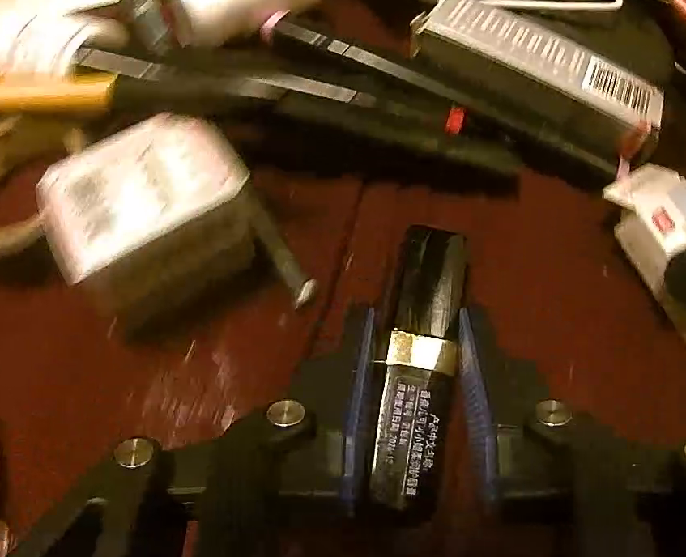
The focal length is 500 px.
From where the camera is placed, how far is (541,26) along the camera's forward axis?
16.3 cm

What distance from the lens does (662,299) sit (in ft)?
0.45

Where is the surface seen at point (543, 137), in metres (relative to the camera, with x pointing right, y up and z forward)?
(0.067, 0.047, 0.154)

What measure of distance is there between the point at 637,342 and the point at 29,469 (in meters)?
0.18

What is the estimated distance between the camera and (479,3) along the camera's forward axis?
0.16 metres

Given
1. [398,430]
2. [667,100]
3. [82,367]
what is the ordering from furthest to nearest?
[667,100], [82,367], [398,430]

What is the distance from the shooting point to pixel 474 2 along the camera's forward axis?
16.1 cm

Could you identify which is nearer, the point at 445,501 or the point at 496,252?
the point at 445,501

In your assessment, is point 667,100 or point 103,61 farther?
point 667,100

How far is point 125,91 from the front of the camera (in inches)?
5.11

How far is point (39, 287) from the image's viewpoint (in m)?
0.13

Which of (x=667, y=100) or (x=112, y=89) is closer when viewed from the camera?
(x=112, y=89)

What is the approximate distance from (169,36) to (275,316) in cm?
10.4

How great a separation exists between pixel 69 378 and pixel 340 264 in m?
0.09

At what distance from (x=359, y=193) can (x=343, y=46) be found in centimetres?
5.7

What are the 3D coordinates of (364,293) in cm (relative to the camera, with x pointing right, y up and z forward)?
(0.6, -0.4, 14.0)

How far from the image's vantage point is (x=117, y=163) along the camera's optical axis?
4.55 inches

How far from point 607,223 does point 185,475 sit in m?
0.15

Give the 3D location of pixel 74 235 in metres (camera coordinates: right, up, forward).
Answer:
(-0.064, 0.008, 0.106)

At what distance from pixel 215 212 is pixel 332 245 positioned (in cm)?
4.2

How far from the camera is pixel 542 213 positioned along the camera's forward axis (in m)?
0.15

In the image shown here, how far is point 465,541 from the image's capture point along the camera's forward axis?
4.39 inches

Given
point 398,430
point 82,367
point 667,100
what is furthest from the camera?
point 667,100
